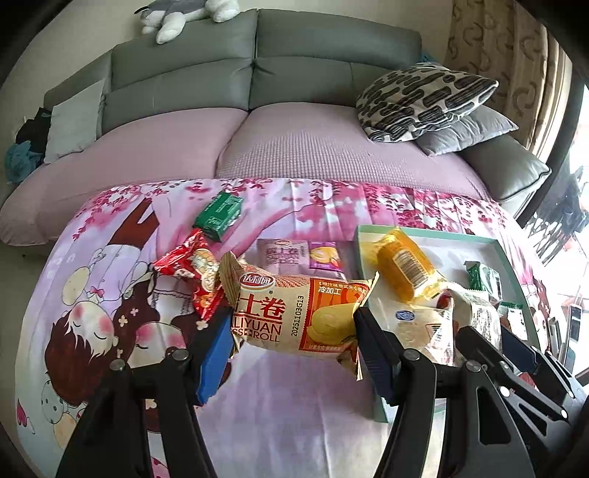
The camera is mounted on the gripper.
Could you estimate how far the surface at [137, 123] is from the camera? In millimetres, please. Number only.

640

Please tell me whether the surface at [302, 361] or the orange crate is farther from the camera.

orange crate not visible

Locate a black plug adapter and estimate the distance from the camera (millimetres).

no black plug adapter visible

